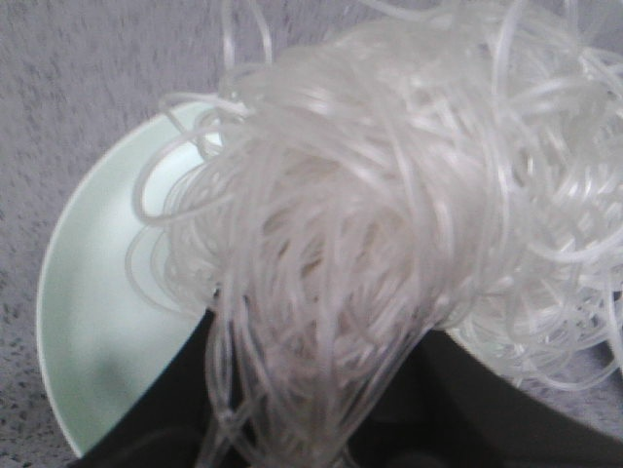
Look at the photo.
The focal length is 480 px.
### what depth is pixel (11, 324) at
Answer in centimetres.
I'd estimate 18.5 cm.

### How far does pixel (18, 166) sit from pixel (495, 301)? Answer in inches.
Around 7.9 in.

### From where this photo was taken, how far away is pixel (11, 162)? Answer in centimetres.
Roughly 20.9 cm.

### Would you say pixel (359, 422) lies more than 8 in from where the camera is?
no

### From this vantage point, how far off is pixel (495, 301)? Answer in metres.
Its depth is about 0.142 m.

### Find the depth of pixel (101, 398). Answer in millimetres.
That's 175 mm.

